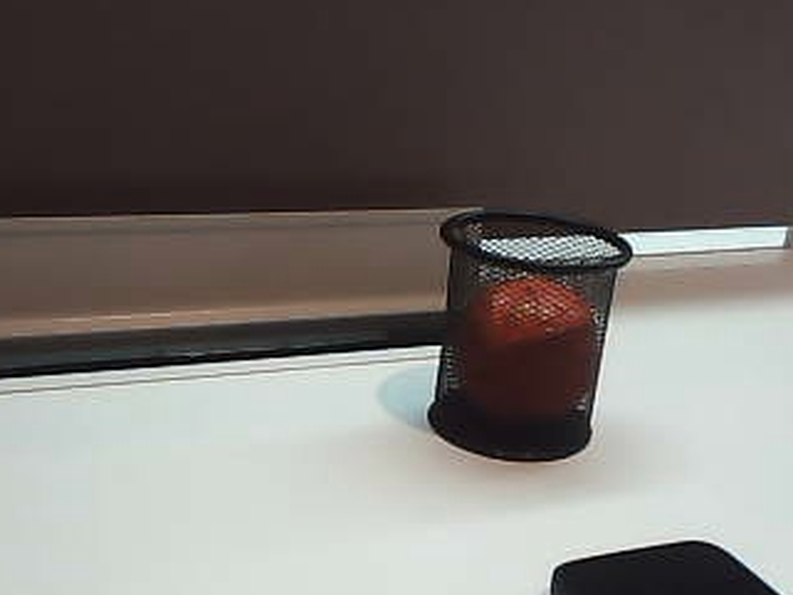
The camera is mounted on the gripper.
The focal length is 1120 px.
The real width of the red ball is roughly 2.5 in.
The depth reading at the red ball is 20.3 in.
